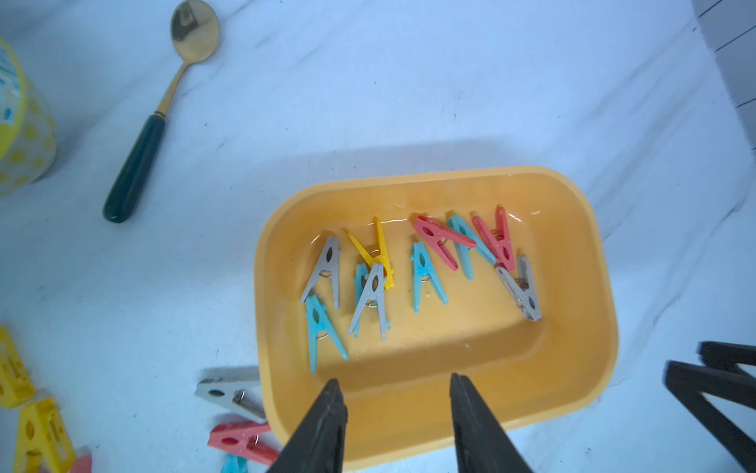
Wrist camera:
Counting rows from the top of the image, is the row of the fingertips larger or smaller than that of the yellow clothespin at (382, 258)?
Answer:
Larger.
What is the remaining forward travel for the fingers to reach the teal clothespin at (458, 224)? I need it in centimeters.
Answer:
15 cm.
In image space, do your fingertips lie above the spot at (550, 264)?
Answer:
No.
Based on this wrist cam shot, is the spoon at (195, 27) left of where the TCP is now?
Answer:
Yes.
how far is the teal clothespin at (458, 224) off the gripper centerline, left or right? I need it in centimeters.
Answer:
6 cm right.
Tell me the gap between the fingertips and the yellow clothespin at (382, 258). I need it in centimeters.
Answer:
13 cm.
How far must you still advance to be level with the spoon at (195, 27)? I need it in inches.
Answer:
8 in.
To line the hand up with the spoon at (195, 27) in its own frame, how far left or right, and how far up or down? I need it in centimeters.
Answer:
16 cm left, 13 cm up.
